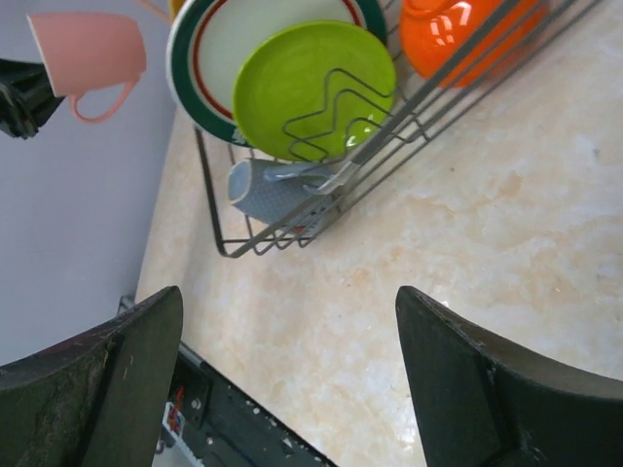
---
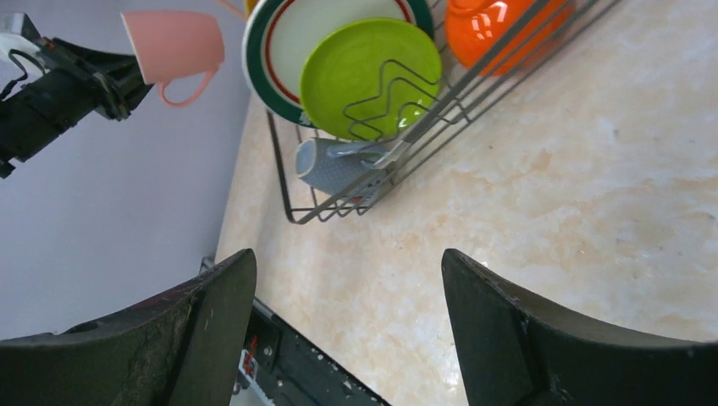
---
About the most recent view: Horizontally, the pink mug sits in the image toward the left.
